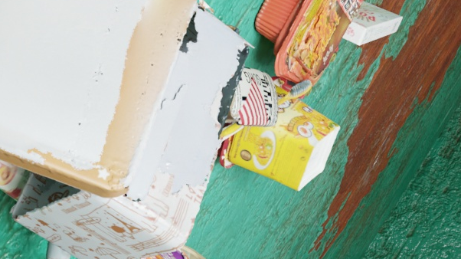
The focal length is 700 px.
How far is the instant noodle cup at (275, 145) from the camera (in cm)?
91.3
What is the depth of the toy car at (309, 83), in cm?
98.0
